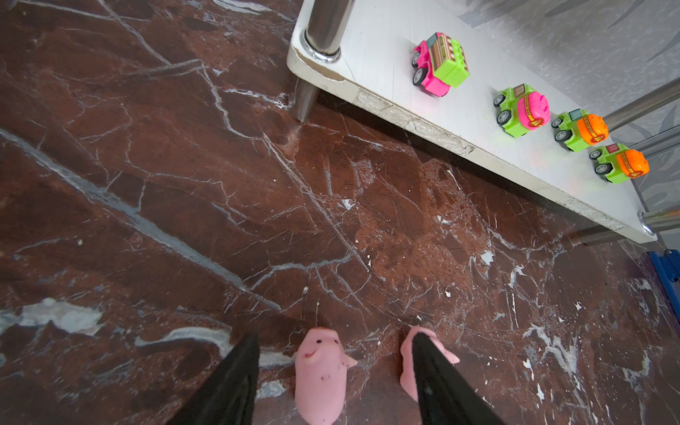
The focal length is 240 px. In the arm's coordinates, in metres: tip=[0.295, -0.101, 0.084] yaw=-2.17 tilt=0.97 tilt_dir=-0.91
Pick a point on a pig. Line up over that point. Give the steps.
Pig: at (322, 360)
Spot straight below the gripper: (288, 342)
Gap right in the picture ≈ 0.014 m
Gap up in the picture ≈ -0.008 m
Picture right, in the arm's axes = (cos(yaw), sin(yaw)) = (cos(-2.17), sin(-2.17)) = (-0.564, -0.826)
Picture up, in the arm's axes = (-sin(yaw), cos(yaw)) = (0.826, -0.564)
Move = gap right × picture right + gap up × picture up = 0.014 × (-0.564, -0.826) + (-0.008) × (0.826, -0.564) = (-0.015, -0.007) m
New position = tip + move = (0.295, -0.101) + (-0.015, -0.007) = (0.280, -0.108) m
Length of the move = √((-0.015)² + (-0.007)²) = 0.017 m
Lined up before the move (within 0.02 m)? 0.017 < 0.02, so yes
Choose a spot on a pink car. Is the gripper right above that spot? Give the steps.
Pink car: at (437, 61)
Spot straight below the gripper: (288, 342)
Gap right in the picture ≈ 0.075 m
Gap up in the picture ≈ 0.181 m
Picture right, in the arm's axes = (cos(yaw), sin(yaw)) = (cos(-2.17), sin(-2.17)) = (-0.564, -0.826)
Picture up, in the arm's axes = (-sin(yaw), cos(yaw)) = (0.826, -0.564)
Move = gap right × picture right + gap up × picture up = 0.075 × (-0.564, -0.826) + 0.181 × (0.826, -0.564) = (0.107, -0.164) m
New position = tip + move = (0.295, -0.101) + (0.107, -0.164) = (0.402, -0.265) m
Length of the move = √(0.107² + (-0.164)²) = 0.196 m
Lined up (within 0.02 m)? 0.196 ≥ 0.02, so no
